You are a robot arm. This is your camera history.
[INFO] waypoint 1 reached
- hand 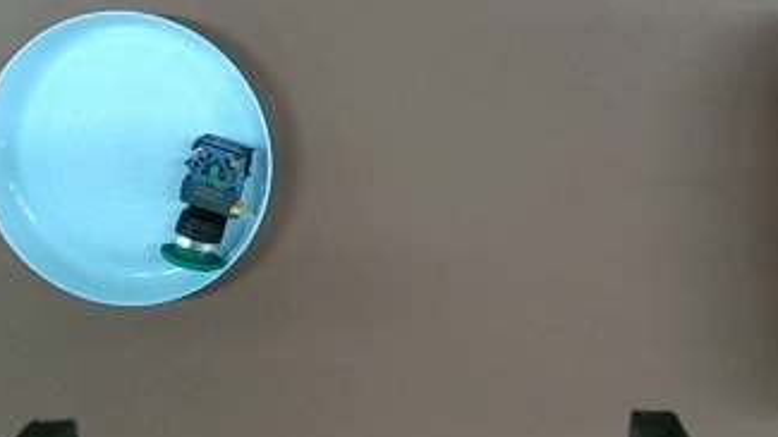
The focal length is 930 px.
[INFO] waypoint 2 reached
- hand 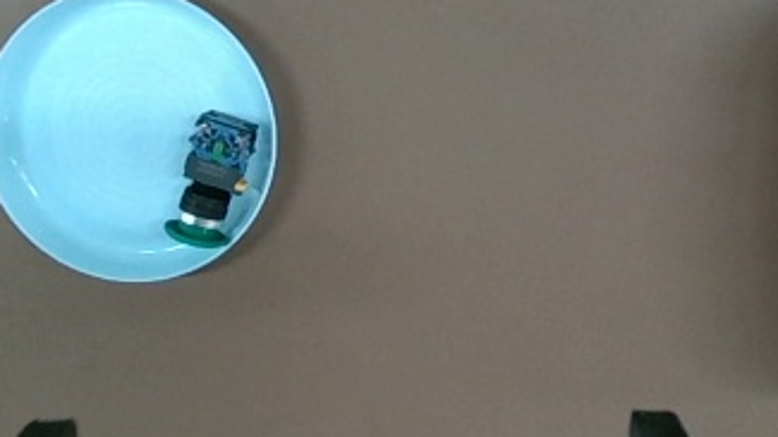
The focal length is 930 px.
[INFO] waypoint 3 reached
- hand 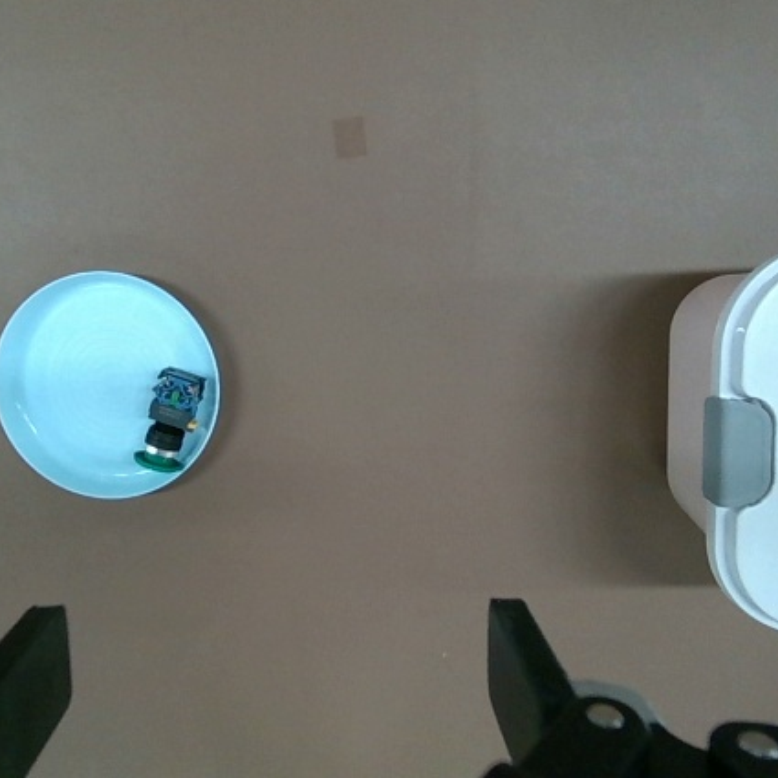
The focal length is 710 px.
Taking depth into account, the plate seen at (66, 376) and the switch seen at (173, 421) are 4 inches apart.
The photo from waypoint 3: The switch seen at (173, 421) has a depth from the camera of 22 inches.
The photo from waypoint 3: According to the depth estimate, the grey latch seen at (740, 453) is 16 inches from the camera.
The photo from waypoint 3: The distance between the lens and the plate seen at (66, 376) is 23 inches.
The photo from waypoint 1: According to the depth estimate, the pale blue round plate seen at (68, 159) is 23 inches from the camera.
